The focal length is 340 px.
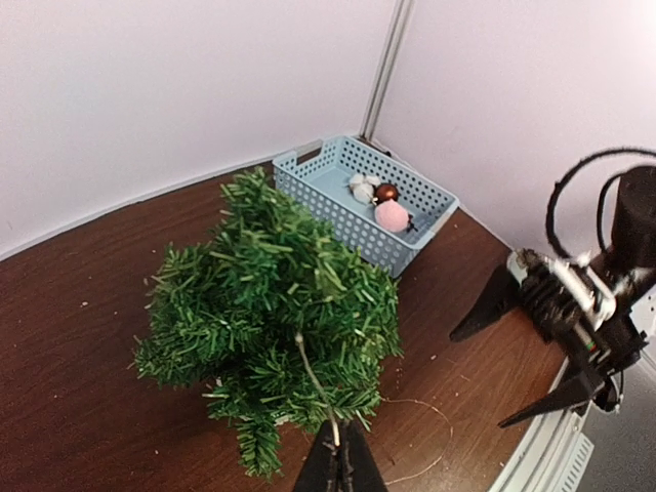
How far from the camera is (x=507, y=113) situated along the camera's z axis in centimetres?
64.4

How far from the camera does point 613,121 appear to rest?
482mm

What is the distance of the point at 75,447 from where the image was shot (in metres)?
0.273

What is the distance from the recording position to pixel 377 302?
219mm

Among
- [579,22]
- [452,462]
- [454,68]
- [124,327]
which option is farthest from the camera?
[454,68]

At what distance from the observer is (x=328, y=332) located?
0.670ft

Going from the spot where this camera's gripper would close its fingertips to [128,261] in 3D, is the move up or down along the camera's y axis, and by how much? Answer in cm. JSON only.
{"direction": "up", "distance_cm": 4.5}

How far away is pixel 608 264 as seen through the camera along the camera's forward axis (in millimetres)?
228

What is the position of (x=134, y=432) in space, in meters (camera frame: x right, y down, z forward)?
(-0.229, 0.198, 0.310)

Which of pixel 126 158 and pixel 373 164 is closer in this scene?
pixel 126 158

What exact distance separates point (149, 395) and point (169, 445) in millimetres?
67

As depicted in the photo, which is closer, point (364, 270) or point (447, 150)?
point (364, 270)

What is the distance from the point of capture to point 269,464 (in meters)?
0.208

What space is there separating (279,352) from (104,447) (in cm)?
28.1

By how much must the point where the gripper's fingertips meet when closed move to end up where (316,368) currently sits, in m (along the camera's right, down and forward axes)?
(-0.014, 0.016, 0.113)

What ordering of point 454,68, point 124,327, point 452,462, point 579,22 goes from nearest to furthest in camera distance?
point 452,462 < point 124,327 < point 579,22 < point 454,68

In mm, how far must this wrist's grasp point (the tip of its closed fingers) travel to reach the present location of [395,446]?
332

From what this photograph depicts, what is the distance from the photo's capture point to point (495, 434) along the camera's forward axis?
1.300 feet

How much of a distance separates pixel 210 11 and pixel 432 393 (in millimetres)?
674

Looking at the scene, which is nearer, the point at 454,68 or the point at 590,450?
the point at 590,450

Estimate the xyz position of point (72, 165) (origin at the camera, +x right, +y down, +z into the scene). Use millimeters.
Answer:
(-441, -151, 444)

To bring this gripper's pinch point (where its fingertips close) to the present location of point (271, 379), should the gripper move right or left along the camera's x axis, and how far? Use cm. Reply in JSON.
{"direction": "left", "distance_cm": 4.1}

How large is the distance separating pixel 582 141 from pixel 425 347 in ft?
1.698

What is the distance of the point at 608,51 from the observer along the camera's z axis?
0.429m

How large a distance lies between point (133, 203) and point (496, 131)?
761 mm

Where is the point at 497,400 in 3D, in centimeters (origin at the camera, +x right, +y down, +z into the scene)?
(23.2, 20.7, 43.4)

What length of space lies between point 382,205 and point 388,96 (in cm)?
40.5
